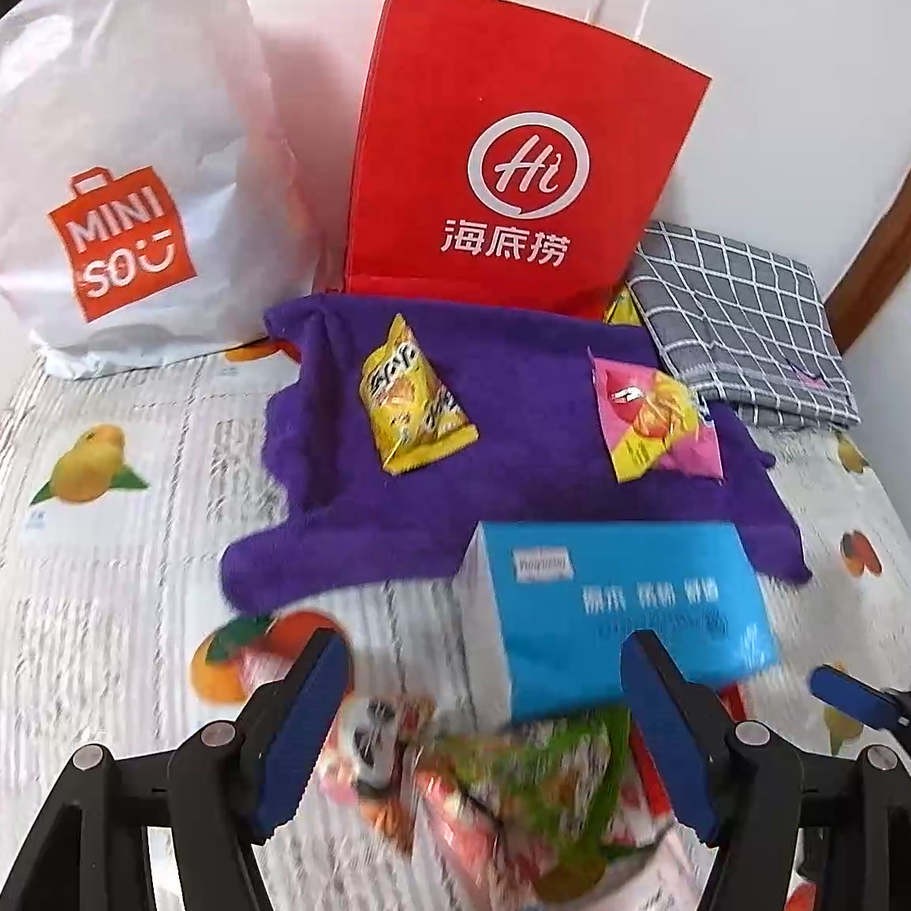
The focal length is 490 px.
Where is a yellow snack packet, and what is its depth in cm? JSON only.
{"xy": [413, 398], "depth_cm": 26.9}
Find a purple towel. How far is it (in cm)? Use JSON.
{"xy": [516, 405], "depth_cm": 34.2}
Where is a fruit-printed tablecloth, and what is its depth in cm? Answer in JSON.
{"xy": [98, 595], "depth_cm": 19.5}
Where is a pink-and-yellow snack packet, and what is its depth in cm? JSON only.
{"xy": [655, 421], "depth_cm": 31.2}
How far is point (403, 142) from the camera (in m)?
0.234
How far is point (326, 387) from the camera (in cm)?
28.3
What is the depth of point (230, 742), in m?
0.068
